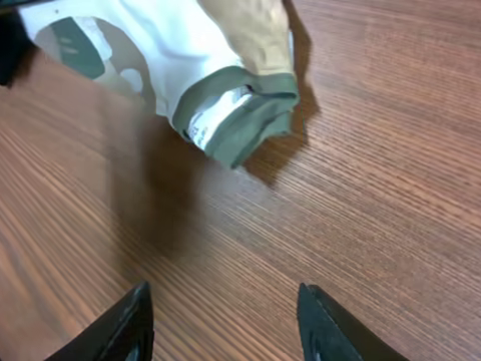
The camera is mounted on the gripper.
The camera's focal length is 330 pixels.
### How big a vertical shift, in the end effector's frame, aims the gripper at the garment located at (192,54)?
5.8 cm up

### In this wrist-cam shot, is the garment located at (192,54) on the left or the right side of the fingers?
left

### How far ahead, along the approach direction, is the garment located at (192,54) from the gripper fingers?
13.6 cm

